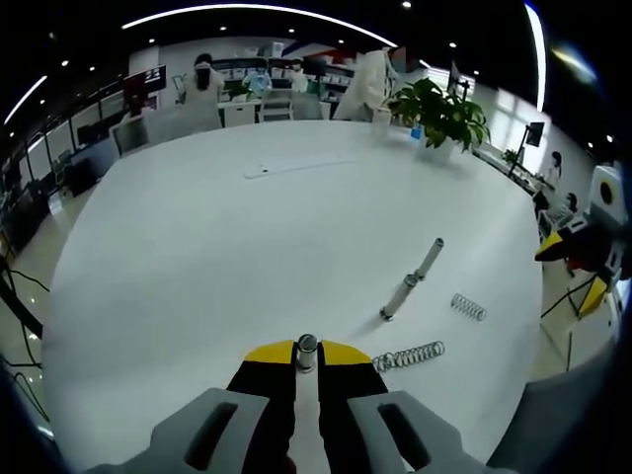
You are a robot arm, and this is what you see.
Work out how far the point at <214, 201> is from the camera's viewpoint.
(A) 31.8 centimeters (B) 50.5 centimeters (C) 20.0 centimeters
(A)
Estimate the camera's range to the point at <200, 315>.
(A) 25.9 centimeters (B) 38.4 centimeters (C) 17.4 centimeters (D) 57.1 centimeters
(C)
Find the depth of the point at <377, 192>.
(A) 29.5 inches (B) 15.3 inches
(B)
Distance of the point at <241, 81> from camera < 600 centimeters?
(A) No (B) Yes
(B)
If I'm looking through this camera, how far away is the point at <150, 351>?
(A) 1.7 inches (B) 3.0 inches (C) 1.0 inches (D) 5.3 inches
(D)
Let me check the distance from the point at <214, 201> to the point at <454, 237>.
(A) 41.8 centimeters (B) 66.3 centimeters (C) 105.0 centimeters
(A)
